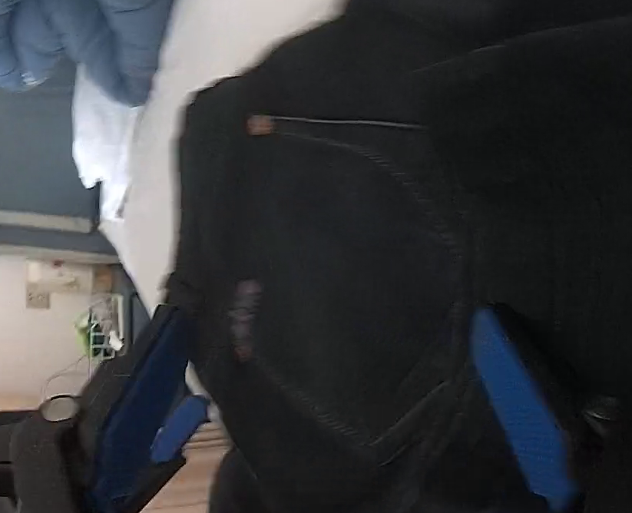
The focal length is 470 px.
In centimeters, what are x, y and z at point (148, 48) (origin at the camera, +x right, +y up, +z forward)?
(-24.5, 29.1, 60.6)

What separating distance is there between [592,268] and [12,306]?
1.71m

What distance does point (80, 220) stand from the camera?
1.29 meters

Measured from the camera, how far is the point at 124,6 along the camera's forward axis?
523 mm

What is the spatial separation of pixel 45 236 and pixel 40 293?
252 mm

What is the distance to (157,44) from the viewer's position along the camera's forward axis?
607 millimetres

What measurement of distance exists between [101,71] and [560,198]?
752 mm

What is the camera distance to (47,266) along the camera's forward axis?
1.39 m

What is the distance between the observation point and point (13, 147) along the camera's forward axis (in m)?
1.15

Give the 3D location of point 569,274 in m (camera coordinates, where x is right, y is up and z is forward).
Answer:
(0.072, -0.007, 0.123)

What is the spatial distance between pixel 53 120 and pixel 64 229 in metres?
0.33

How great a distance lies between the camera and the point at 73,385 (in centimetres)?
156.3

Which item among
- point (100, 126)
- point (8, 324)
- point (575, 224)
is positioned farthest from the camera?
point (8, 324)

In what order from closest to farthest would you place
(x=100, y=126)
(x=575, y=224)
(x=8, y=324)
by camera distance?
(x=575, y=224), (x=100, y=126), (x=8, y=324)

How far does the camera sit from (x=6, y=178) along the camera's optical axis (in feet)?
3.86

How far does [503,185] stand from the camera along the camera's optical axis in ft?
0.49

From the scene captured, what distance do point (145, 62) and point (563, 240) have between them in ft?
2.18

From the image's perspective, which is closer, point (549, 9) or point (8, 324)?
point (549, 9)

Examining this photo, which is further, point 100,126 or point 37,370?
point 37,370

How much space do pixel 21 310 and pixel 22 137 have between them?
0.61m

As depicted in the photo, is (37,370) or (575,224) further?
(37,370)

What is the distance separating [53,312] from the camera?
1.46m

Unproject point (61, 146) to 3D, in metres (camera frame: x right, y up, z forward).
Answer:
(-0.731, 0.292, 1.195)
